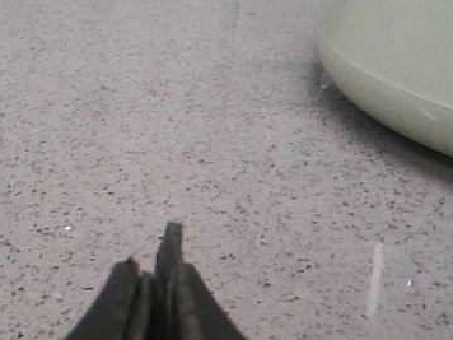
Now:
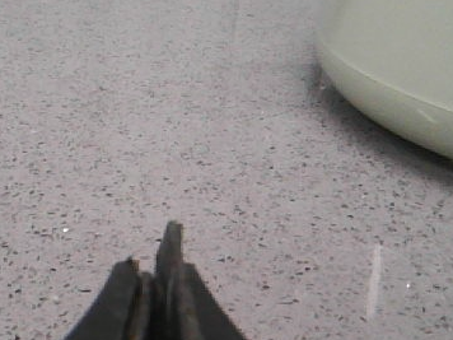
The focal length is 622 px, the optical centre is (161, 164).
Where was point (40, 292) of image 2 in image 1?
[42, 289]
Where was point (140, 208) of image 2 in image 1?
[142, 206]
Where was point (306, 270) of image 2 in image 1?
[306, 268]
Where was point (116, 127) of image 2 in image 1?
[118, 126]
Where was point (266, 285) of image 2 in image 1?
[267, 283]
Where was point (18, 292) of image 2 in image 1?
[21, 290]
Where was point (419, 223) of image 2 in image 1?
[420, 221]
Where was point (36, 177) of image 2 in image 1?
[38, 176]
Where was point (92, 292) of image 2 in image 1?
[93, 290]
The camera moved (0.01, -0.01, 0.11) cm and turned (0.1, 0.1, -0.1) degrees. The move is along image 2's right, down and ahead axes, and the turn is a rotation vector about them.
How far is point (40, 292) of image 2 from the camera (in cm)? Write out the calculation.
Same point in image 1: (42, 289)
Lens distortion: small
Corrected for the turn = (42, 289) rotated by (-0.1, -0.1, 0.1) degrees = (41, 290)
Disparity in y = 290 - 292 = -2 px, too small to triangulate
Depth by eye: about 21.2 cm
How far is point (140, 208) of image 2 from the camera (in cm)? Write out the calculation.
Same point in image 1: (142, 206)
Lens distortion: small
Corrected for the turn = (142, 206) rotated by (-0.1, -0.1, 0.1) degrees = (141, 207)
Disparity in x = 141 - 140 = 1 px, too small to triangulate
Depth by eye: about 25.8 cm
